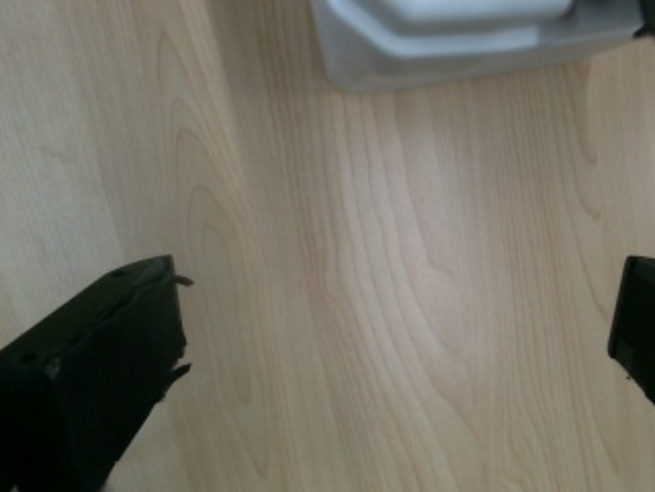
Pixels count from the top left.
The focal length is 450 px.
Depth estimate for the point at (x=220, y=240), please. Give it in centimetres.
Approximately 24.4 centimetres
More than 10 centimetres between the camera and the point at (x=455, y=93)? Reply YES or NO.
YES
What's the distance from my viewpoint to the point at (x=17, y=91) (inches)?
Approximately 8.9 inches
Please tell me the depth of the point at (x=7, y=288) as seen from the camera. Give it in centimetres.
Approximately 24.1 centimetres
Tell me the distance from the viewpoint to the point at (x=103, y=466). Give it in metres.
Approximately 0.068 metres
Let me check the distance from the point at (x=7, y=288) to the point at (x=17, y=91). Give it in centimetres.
Approximately 9.9 centimetres
